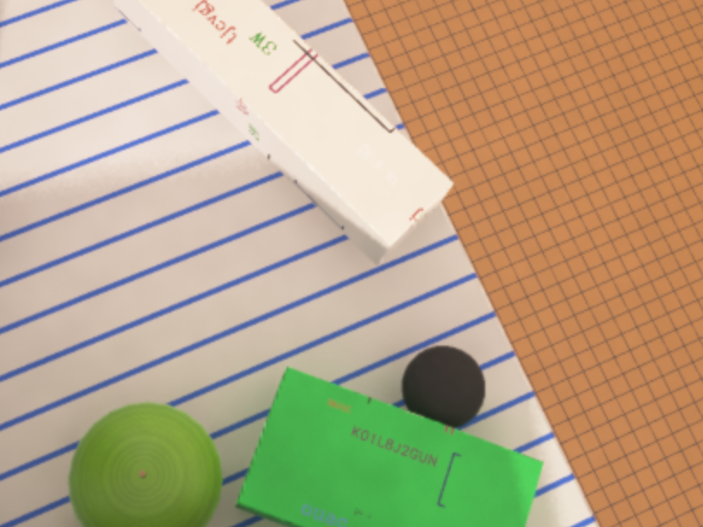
The straight-line distance between the box at [391, 486] and the ball at [444, 386] is 52 millimetres.
The distance from the camera to the spot at [80, 272] is 574 millimetres.
From where the picture was taken, the spot at [121, 505] is about 492 millimetres away.
The distance from the camera to the spot at [175, 505] is 497 millimetres.
The box at [391, 486] has a depth from the camera of 530 millimetres.
The photo places the ball at [444, 386] at a depth of 544 millimetres.
From where the picture was taken, the spot at [287, 132] is about 561 millimetres away.
